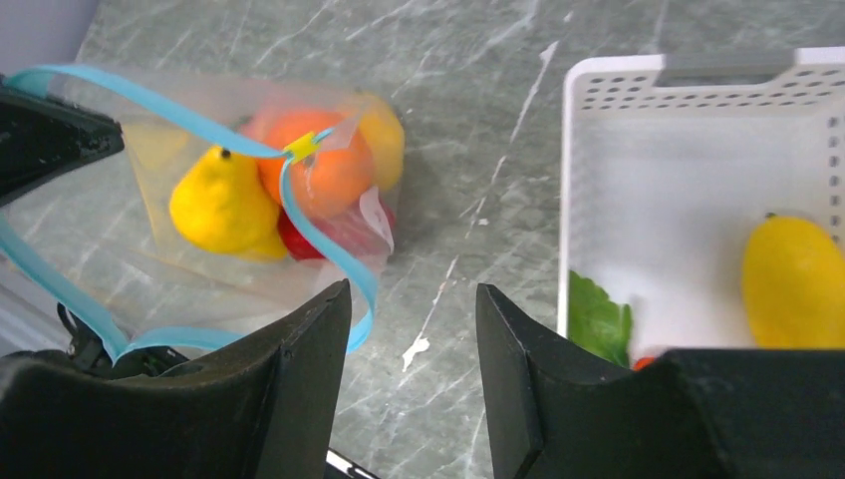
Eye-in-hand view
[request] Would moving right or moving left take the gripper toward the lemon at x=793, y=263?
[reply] right
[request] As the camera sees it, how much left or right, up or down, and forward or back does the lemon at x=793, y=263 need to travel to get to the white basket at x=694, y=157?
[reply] left by 3.3 centimetres; up by 8.6 centimetres; forward by 6.1 centimetres
